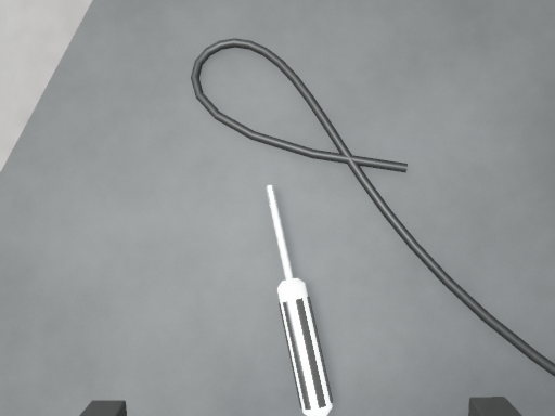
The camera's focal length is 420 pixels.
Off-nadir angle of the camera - 12 degrees
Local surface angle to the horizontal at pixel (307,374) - 7 degrees
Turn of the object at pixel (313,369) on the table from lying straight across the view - 78 degrees
